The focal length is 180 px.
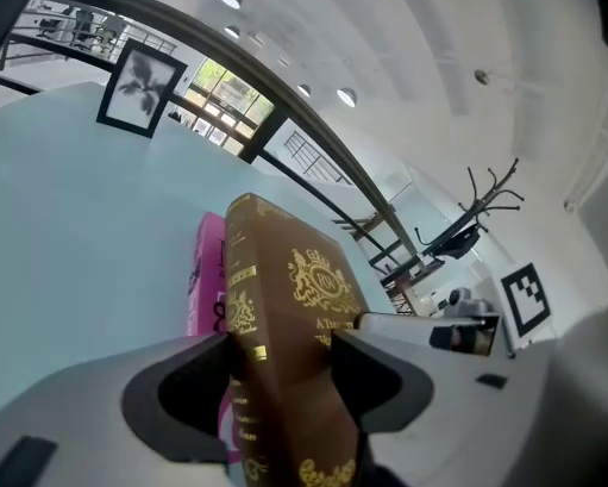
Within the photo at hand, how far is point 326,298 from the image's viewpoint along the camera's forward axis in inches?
5.60

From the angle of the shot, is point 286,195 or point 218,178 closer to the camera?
point 218,178

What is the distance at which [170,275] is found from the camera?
0.147 metres

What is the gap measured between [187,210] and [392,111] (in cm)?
518.9

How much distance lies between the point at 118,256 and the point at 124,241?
2.0 centimetres

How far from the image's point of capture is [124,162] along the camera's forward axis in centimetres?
16.7

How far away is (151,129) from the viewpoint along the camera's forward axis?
226 mm

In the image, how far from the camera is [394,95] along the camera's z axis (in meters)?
3.469

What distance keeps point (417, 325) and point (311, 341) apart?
0.082 meters

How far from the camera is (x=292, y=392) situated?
0.086 metres

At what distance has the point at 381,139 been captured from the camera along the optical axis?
3.850 m

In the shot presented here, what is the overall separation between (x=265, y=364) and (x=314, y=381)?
0.119 ft

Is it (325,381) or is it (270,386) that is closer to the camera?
(270,386)

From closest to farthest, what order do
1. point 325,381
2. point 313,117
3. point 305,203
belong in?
point 325,381 < point 313,117 < point 305,203

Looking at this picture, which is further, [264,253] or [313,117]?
[313,117]

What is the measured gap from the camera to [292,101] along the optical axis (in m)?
0.501

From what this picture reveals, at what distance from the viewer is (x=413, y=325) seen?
0.122 metres

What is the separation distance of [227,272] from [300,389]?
0.296 feet

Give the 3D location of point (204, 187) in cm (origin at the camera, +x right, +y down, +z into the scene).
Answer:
(-17.6, -10.1, 27.9)

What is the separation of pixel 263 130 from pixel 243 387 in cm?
68.5

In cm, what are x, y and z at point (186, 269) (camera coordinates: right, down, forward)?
(-12.5, 2.9, 16.5)

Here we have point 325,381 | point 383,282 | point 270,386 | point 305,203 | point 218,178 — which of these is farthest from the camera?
point 383,282

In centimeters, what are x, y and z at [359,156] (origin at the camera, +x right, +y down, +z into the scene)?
(144.5, -218.1, 421.5)
